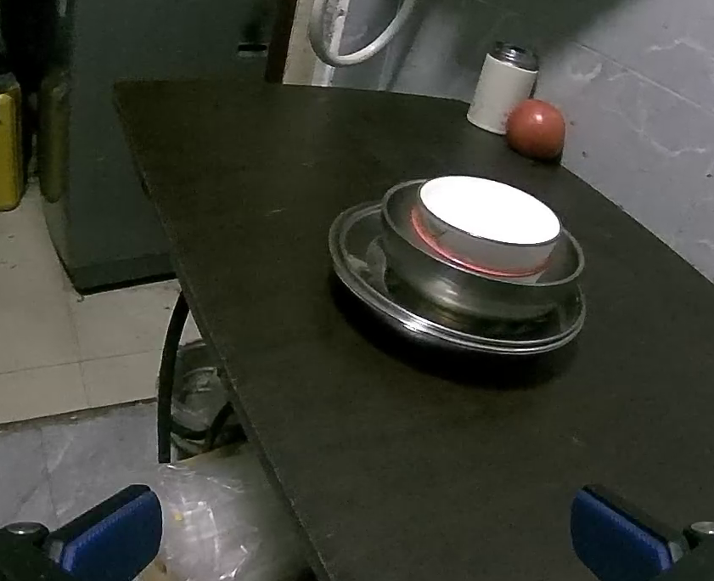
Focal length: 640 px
**Question:** Camera-to-pixel 671,364 range? Answer in m.
**Answer:** 0.418 meters.

**Question:** What is the distance between the camera and pixel 218,43? Answer in m.
**Answer:** 1.235 meters.

**Question:** Relative to the camera, is pixel 444,458 farther off than pixel 79,500? Answer yes or no.
**Answer:** No.

**Question:** Would you say pixel 245,552 is behind pixel 550,501, depth-wise, from the camera's view? Answer yes or no.
**Answer:** Yes.

**Question:** Need depth of pixel 71,344 from the camera. Answer in m.
**Answer:** 1.329 meters.

**Question:** How far off is pixel 71,344 from pixel 218,43? Answer in m.
**Answer:** 0.728 meters.

